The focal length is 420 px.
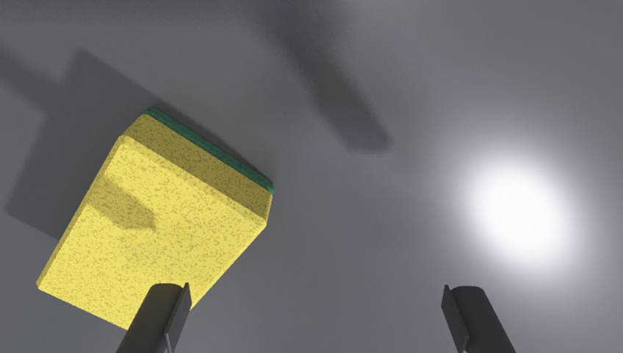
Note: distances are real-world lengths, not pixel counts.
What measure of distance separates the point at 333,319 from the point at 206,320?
0.219 feet

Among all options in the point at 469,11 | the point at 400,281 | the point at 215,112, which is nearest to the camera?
the point at 469,11

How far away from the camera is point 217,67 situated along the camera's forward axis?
148 mm

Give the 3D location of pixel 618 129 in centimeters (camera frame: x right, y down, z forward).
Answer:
(11.4, -1.8, 15.4)

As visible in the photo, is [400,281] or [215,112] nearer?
[215,112]

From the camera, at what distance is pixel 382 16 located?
0.137 m

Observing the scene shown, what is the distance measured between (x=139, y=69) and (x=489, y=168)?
0.452ft

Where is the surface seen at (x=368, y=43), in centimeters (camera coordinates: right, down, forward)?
(1.9, -4.5, 14.2)

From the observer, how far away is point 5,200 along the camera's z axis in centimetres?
18.3

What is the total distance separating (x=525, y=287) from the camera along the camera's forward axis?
198 mm

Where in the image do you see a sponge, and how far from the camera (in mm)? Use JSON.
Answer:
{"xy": [156, 220], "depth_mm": 151}

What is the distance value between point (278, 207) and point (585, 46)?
5.00 inches

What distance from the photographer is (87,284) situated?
169mm

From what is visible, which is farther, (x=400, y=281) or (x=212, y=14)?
(x=400, y=281)

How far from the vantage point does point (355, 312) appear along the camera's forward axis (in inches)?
8.33

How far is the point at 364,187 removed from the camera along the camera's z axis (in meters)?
0.172

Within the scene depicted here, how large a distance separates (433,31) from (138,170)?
0.109 m

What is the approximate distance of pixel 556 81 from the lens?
14.6 cm
